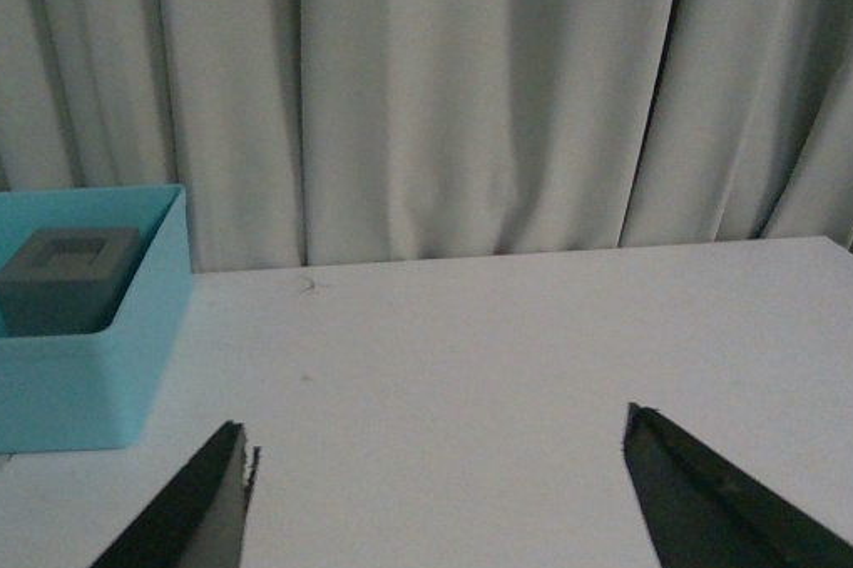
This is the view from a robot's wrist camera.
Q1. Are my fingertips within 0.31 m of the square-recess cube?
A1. no

